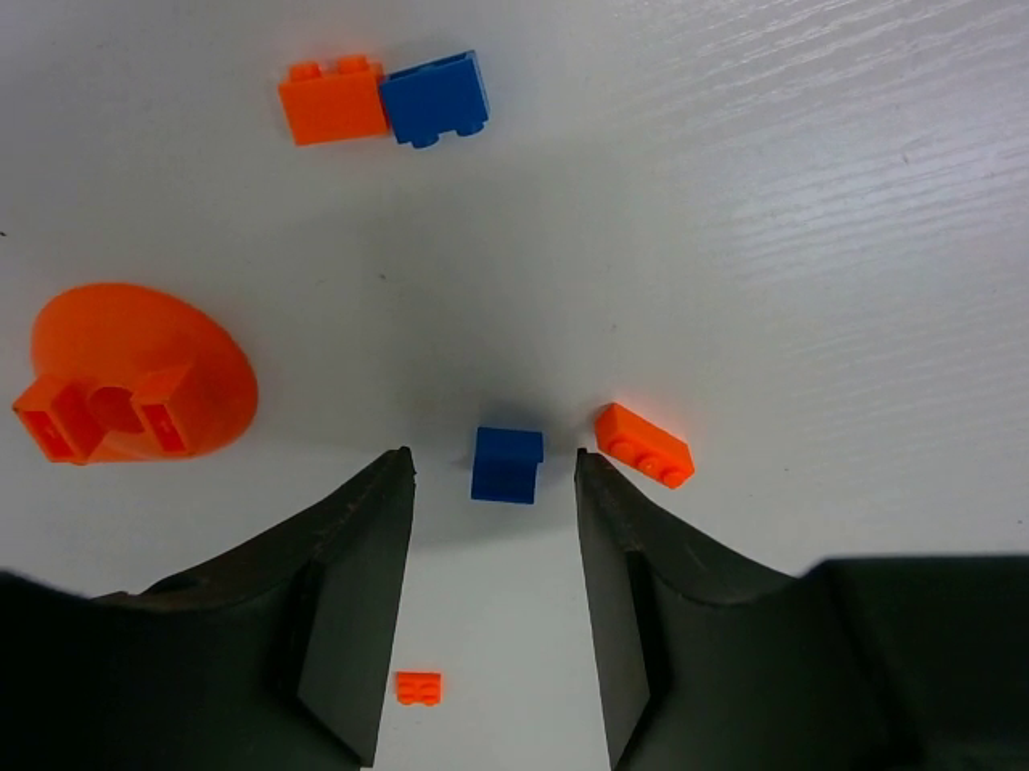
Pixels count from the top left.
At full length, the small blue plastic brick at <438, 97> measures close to 1.6 centimetres.
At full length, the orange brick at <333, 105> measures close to 1.6 centimetres.
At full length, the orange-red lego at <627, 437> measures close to 2.4 centimetres.
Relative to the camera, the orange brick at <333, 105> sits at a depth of 10.2 centimetres.
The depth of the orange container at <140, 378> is 13.0 centimetres.
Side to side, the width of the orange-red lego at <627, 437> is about 1.2 centimetres.
